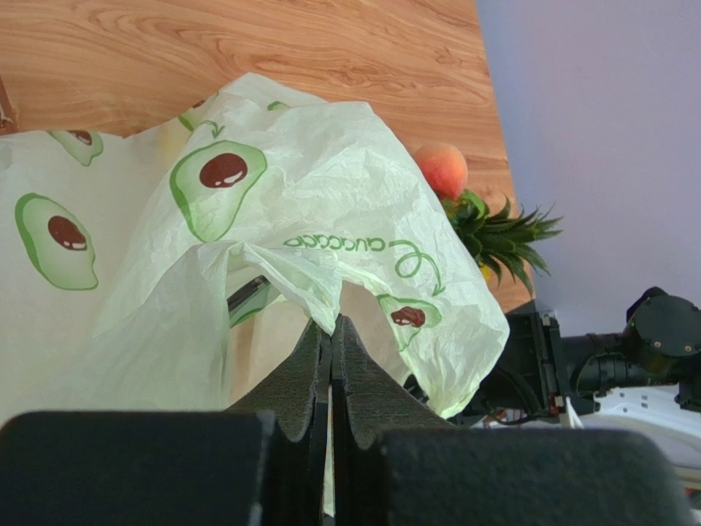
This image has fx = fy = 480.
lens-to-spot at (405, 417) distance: 3.0 inches
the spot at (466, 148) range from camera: 30.6 inches
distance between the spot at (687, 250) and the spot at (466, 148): 15.4 inches
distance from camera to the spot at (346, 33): 23.6 inches
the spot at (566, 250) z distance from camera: 35.5 inches
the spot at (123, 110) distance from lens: 14.8 inches
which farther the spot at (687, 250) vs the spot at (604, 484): the spot at (687, 250)
